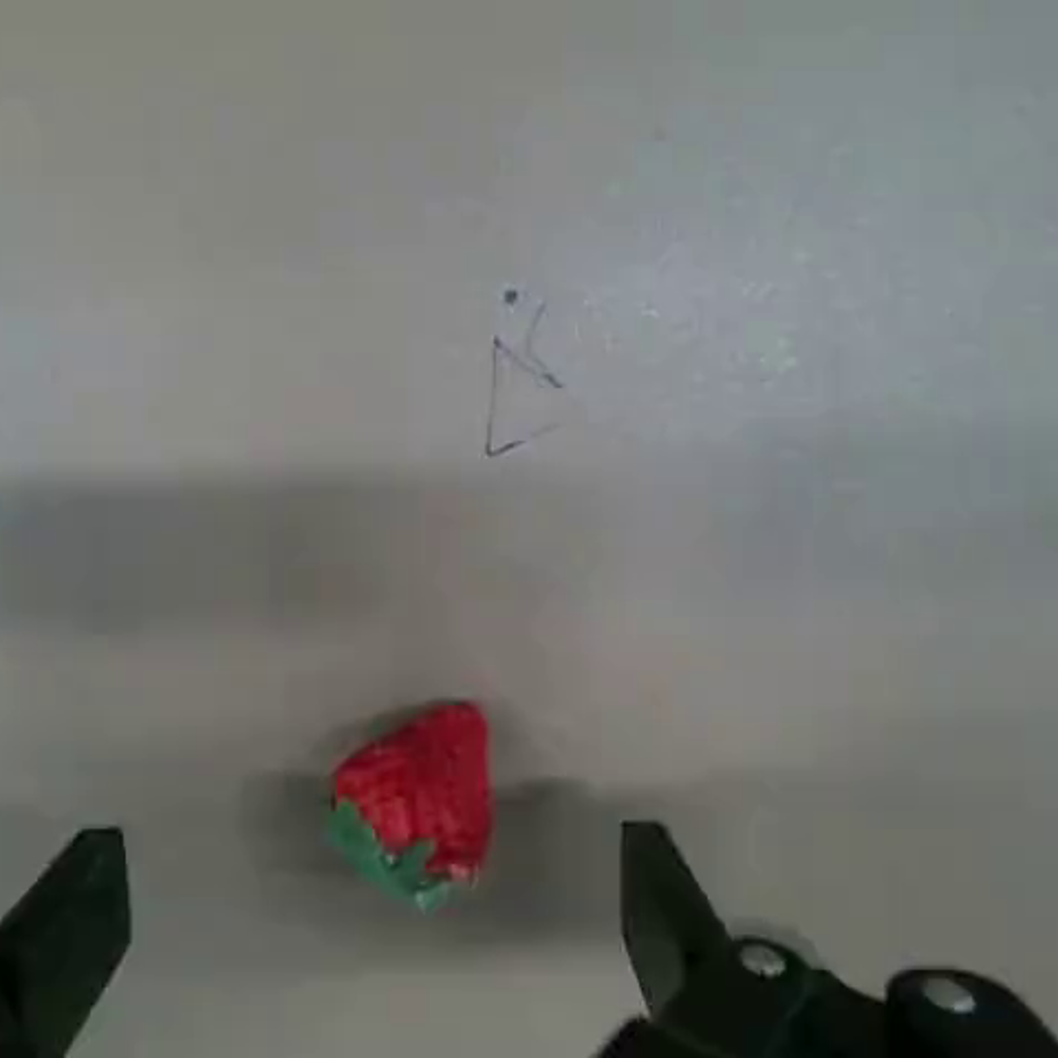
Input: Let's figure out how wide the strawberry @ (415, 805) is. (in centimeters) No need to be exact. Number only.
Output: 3
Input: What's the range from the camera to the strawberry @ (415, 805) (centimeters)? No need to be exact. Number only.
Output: 15
